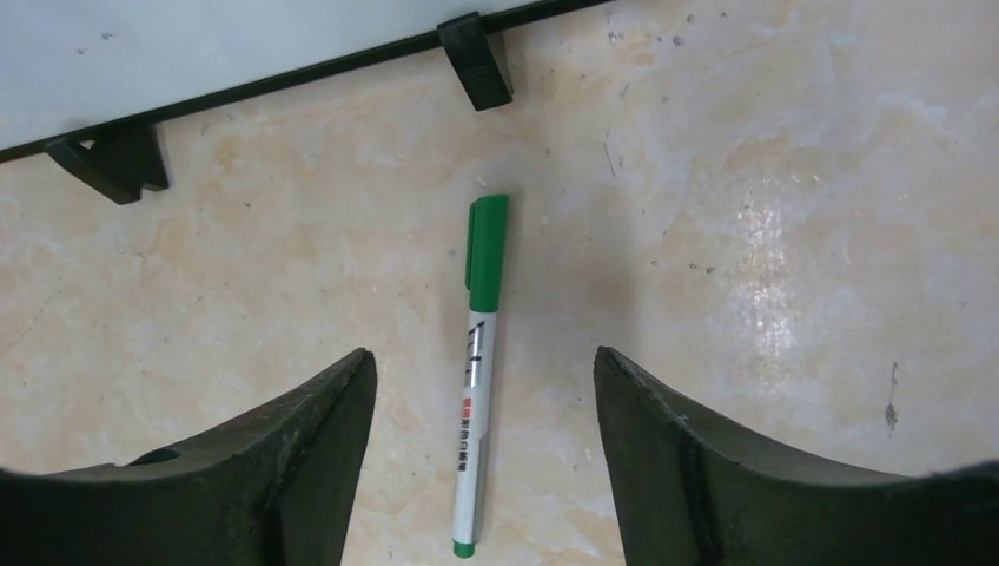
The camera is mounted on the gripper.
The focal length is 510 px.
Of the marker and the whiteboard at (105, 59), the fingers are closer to the marker.
